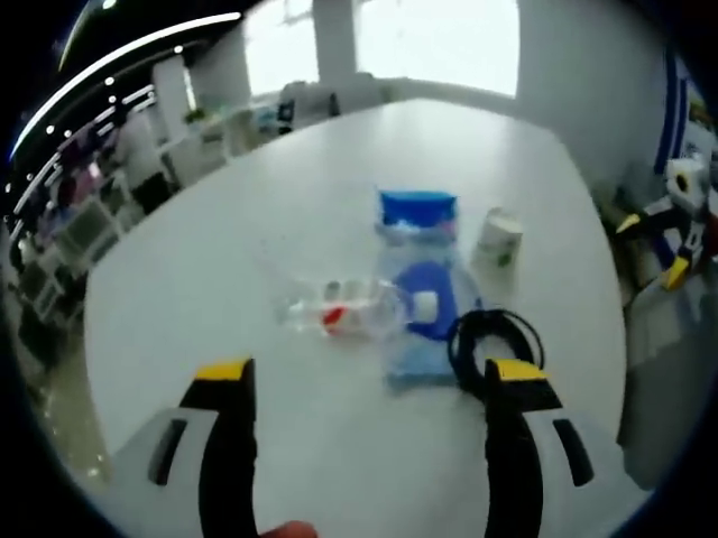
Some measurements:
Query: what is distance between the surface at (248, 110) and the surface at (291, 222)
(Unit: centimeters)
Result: 281.6 cm
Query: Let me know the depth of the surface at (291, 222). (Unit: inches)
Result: 16.1 in
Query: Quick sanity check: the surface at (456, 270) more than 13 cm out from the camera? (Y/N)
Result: Y
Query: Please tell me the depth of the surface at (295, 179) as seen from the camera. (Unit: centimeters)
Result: 53.4 cm
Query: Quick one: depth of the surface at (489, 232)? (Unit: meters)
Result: 0.263 m
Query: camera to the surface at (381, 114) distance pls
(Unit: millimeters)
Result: 1079 mm
